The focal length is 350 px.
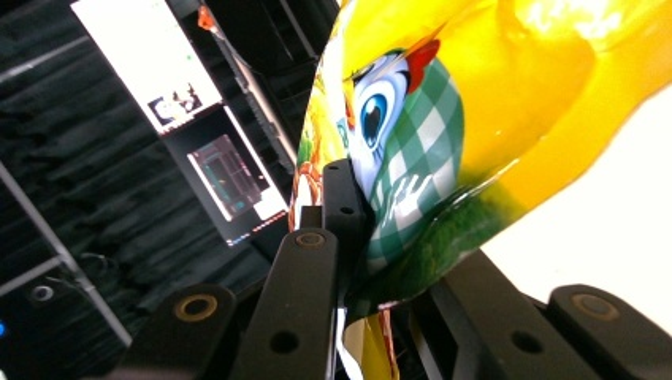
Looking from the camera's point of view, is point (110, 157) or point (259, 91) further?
point (110, 157)

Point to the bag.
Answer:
[442, 135]

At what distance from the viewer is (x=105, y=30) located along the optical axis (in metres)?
1.879

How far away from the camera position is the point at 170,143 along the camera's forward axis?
6.386 feet

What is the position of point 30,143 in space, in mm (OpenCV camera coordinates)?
(-2052, -317, 2297)

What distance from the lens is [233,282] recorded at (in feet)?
8.075

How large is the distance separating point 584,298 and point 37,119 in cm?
309.5

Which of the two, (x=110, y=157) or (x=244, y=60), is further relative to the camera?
(x=110, y=157)

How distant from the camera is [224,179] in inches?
77.25

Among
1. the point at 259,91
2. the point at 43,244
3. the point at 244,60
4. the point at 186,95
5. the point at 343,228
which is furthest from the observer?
the point at 43,244

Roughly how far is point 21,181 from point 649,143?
3.075m

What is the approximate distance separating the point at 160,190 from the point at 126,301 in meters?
0.796

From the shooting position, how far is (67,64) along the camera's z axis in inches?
92.39

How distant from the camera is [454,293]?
0.063m

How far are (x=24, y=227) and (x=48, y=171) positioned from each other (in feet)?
1.260

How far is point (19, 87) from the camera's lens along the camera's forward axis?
2297 millimetres

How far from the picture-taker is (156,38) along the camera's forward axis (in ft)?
6.325

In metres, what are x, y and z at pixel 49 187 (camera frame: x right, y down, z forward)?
(-1.922, -0.018, 2.294)
